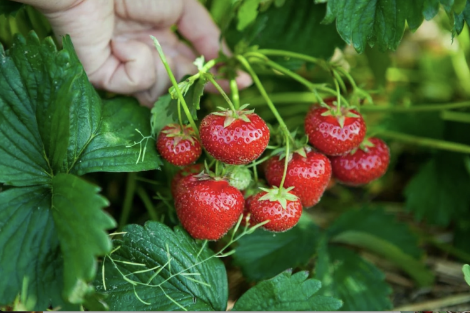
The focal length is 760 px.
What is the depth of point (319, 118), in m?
0.375
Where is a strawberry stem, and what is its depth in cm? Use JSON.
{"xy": [295, 76], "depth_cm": 38.3}
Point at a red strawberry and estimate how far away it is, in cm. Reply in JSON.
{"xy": [234, 136], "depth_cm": 33.8}
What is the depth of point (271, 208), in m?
0.350
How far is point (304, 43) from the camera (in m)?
0.450
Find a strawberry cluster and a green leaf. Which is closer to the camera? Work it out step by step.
Strawberry cluster: pixel (282, 176), depth ≈ 35.7 cm
Green leaf: pixel (79, 231), depth ≈ 31.7 cm
Comparison: 31.7 < 35.7
Closer to the camera: green leaf
